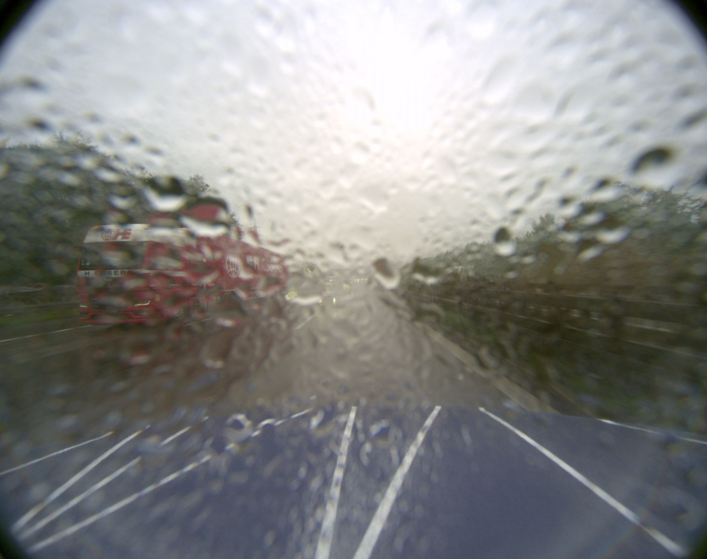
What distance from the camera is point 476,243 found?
2938 inches

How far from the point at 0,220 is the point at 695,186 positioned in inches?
2389

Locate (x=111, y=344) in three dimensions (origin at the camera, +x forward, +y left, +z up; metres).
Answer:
(7.12, 6.98, -1.79)

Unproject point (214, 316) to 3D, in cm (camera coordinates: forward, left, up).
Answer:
(1135, 643, -156)

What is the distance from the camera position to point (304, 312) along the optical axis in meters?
13.1

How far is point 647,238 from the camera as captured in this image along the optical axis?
990 inches

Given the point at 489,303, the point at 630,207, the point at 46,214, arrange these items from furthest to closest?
the point at 630,207 > the point at 46,214 > the point at 489,303

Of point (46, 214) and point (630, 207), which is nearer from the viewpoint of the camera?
point (46, 214)

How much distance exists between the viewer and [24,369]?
5.20m

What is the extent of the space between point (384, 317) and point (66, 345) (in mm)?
10098

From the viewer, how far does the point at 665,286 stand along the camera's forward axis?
3658mm

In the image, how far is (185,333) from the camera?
8.42 meters

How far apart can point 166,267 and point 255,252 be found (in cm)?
791

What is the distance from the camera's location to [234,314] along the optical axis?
1279 cm

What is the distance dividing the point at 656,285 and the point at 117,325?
13.3 m

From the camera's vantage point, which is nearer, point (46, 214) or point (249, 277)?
point (249, 277)

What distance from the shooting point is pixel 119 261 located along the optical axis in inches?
378

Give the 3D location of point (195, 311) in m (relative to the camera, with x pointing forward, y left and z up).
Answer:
(10.30, 6.60, -1.21)

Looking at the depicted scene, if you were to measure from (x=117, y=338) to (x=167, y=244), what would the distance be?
11.4 feet

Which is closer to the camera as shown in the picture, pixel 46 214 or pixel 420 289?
pixel 420 289

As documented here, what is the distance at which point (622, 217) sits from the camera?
2915cm

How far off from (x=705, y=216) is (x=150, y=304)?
139ft

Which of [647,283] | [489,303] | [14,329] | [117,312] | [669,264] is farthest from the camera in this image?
[14,329]
